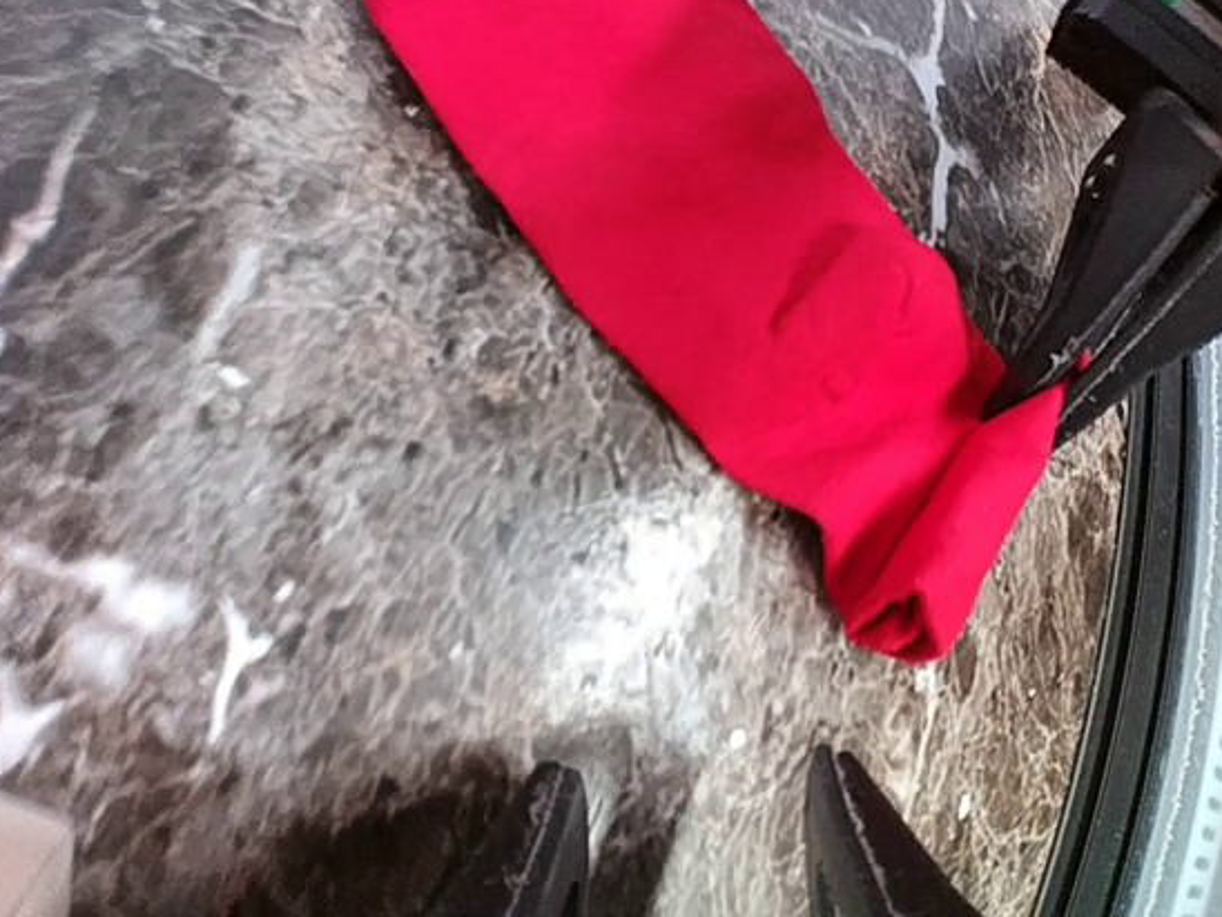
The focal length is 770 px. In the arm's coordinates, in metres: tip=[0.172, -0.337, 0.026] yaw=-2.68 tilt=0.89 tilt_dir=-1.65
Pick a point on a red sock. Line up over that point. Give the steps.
Red sock: at (592, 56)
Spot straight below the gripper: (633, 764)
Offset right in the picture ~ -0.013 m
Offset up in the picture ~ 0.115 m
Picture right, in the arm's axes = (cos(yaw), sin(yaw)) = (cos(-2.68), sin(-2.68)) = (-0.895, -0.445)
Picture up, in the arm's axes = (-sin(yaw), cos(yaw)) = (0.445, -0.895)
Move = offset right * picture right + offset up * picture up = -0.013 * (-0.895, -0.445) + 0.115 * (0.445, -0.895) = (0.063, -0.097) m
New position = tip + move = (0.172, -0.337) + (0.063, -0.097) = (0.235, -0.434) m
Distance to move = sqrt(0.063**2 + (-0.097)**2) = 0.116 m
Lined up before the move (within 0.02 m)? 0.116 >= 0.02, so no
